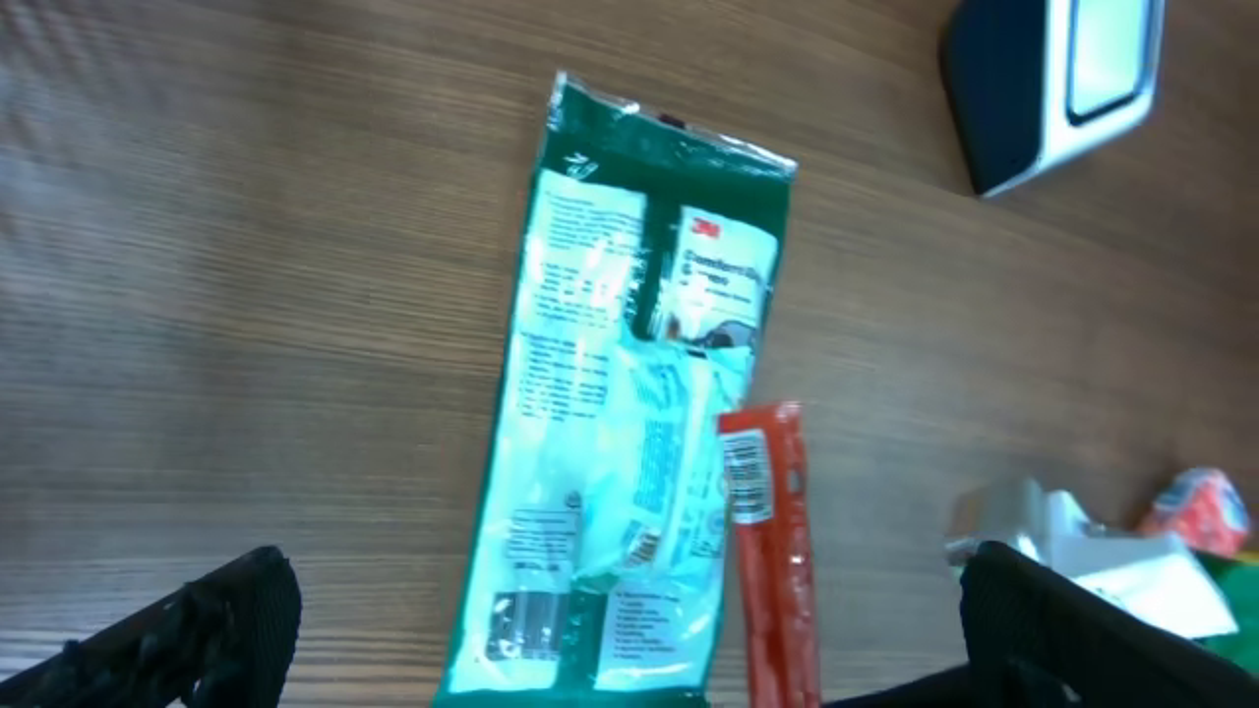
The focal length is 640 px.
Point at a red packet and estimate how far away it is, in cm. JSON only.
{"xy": [774, 571], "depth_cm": 23.4}
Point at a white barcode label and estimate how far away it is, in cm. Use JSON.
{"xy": [748, 478], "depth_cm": 23.3}
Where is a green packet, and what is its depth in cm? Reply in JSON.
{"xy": [630, 394], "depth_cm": 28.0}
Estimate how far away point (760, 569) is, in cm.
23.4
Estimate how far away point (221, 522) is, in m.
0.264
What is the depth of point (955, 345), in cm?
39.4
